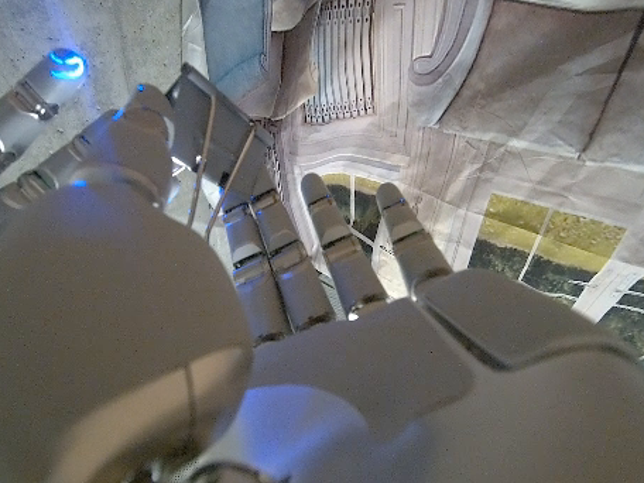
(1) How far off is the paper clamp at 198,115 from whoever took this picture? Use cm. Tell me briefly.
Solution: The camera sees the paper clamp at 198,115 at a depth of 12.8 cm.
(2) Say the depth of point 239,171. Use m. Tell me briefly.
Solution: The z-distance from the camera to point 239,171 is 0.143 m.
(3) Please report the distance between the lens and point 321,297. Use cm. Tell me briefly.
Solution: Point 321,297 has a depth from the camera of 12.3 cm.
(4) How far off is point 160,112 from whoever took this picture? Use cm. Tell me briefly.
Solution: Seen from the camera, point 160,112 lies at a depth of 10.0 cm.
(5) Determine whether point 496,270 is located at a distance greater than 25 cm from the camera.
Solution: yes
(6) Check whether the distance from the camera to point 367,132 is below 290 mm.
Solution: no
